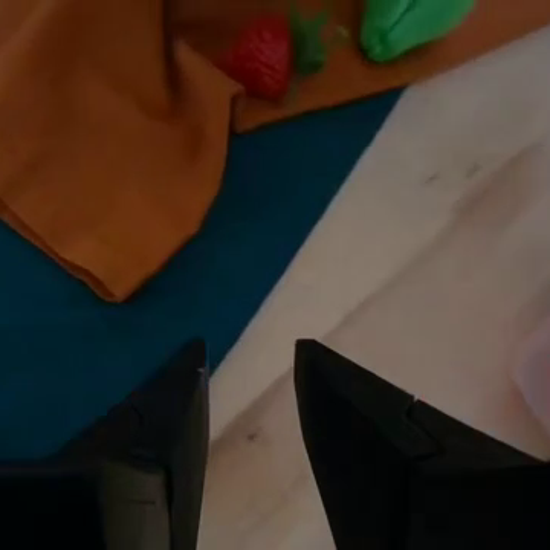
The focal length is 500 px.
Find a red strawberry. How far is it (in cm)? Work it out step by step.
Location: (257, 61)
Endpoints: (239, 35), (291, 73)
Apparent span = sqrt((291 - 239)^2 + (73 - 35)^2) = 64 px
Real span: about 2.8 cm
Depth = focal length * real span / apparent span = 500 * 2.8 / 64 = 21.9 cm
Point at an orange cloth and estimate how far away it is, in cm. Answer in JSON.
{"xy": [57, 98], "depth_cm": 19.7}
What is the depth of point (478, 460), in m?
0.057
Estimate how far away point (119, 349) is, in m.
0.191
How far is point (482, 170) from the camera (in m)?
0.243
